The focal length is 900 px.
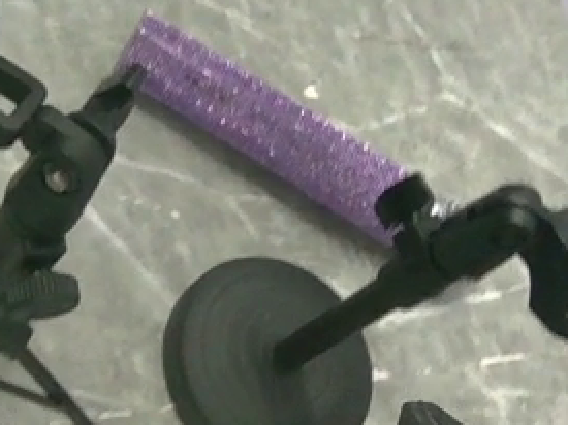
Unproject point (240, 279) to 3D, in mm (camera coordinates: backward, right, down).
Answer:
(-458, -23, 35)

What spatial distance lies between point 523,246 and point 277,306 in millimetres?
172

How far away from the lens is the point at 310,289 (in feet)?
1.57

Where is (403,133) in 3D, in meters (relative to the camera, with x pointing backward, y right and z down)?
(-0.587, 0.075, -0.049)

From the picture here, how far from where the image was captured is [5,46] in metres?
0.46

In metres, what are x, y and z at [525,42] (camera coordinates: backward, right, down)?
(-0.697, 0.178, -0.125)

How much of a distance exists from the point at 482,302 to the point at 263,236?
6.08 inches

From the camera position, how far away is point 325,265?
510 millimetres

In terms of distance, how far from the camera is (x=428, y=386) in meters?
0.51

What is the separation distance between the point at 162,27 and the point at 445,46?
0.24 meters

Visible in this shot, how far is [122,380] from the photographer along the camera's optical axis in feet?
1.37

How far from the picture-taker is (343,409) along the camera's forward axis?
0.46 m

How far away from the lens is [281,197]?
1.683ft

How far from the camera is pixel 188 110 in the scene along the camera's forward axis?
48.1cm

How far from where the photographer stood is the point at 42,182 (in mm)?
242

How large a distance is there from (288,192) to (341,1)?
16.2 centimetres
